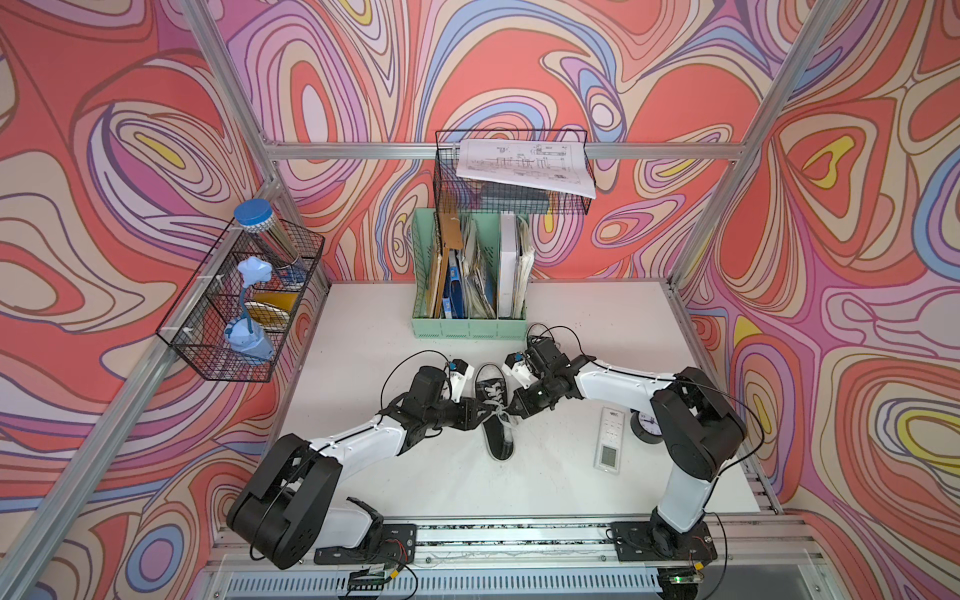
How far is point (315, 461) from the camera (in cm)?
47.4
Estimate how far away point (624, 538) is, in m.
0.734
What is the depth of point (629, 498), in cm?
82.8
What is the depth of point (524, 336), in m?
1.057
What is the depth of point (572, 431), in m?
0.903
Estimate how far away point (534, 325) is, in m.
1.070
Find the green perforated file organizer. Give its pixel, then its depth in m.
(423, 327), 1.040 m
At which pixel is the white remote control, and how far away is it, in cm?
(608, 448), 85.9 cm
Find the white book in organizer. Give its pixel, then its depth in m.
(505, 310), 1.098 m
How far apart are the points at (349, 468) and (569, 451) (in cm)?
55.2
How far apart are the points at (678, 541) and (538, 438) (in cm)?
34.1
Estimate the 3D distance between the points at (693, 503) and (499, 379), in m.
0.491
